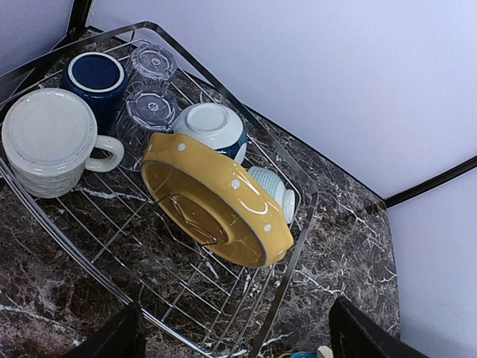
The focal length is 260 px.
Question: Would telling the robot to swing its gripper leftward in the camera frame send it away from it or toward it, with respect to the cream mug near x=50, y=137?
Answer: toward it

Question: If the robot's leftward approach in the camera view was meant to end in line with the marble, which error did it make, stopped short or overshot?
Answer: stopped short

